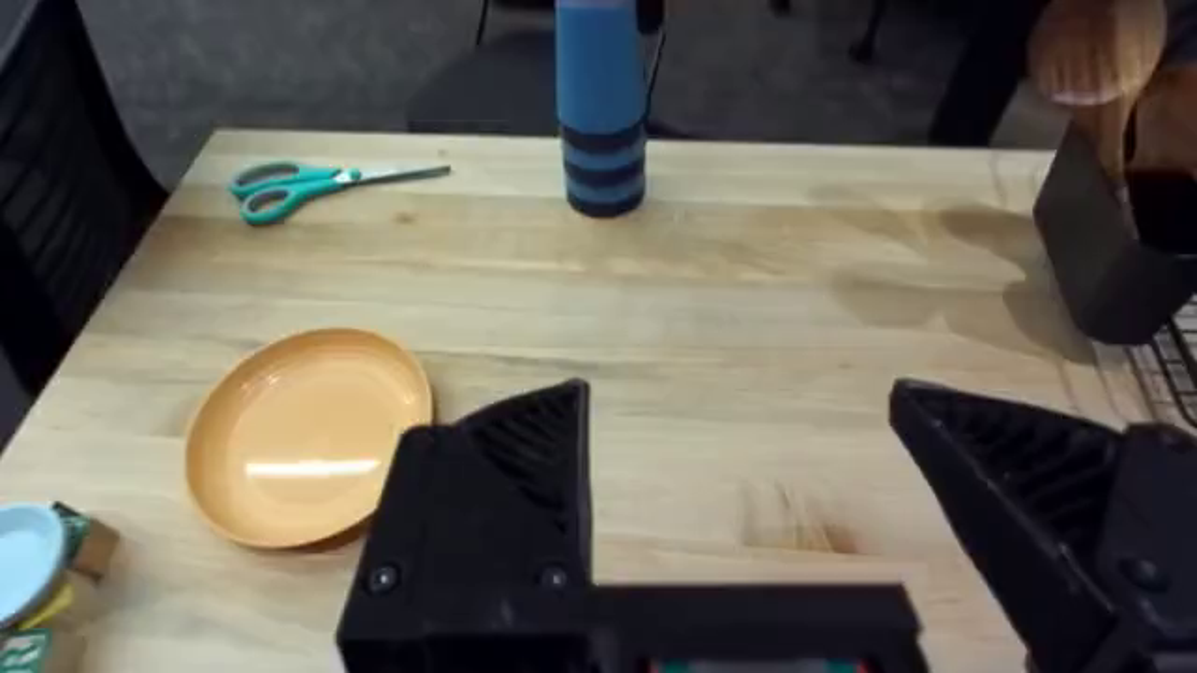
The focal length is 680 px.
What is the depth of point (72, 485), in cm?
50.9
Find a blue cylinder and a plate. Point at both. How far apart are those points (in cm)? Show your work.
Blue cylinder: at (599, 113), depth ≈ 55.1 cm
Plate: at (307, 440), depth ≈ 51.8 cm
Offset in the image plane ≈ 34.2 cm
Depth offset = 55.1 - 51.8 = 3.3 cm
Total distance = sqrt(offset in the image plane^2 + depth offset^2) = sqrt(34.2^2 + 3.3^2) = 34.4 cm
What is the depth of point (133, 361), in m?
0.572
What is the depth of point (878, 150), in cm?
66.5
